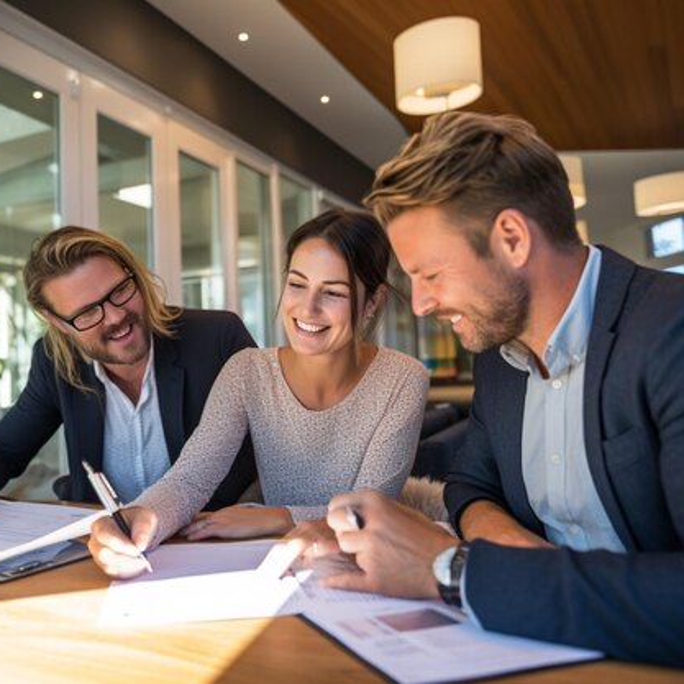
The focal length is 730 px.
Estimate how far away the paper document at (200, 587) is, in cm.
92.1
